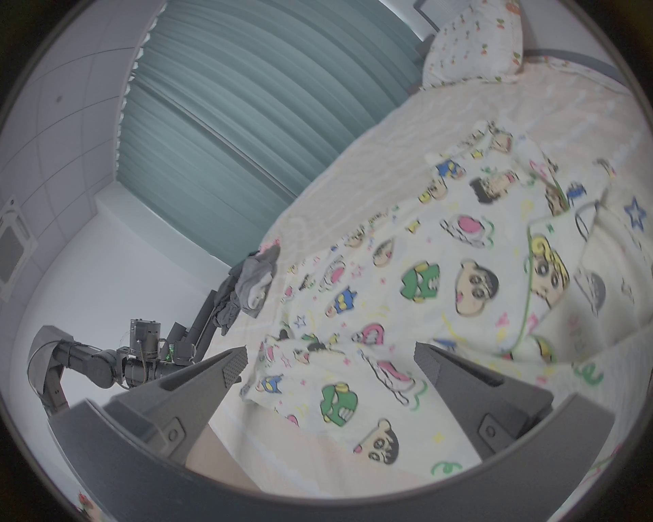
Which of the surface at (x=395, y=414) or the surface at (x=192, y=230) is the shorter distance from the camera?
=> The surface at (x=395, y=414).
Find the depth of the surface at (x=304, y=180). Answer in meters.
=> About 1.52m.
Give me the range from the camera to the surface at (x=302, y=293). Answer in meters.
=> About 0.35m.
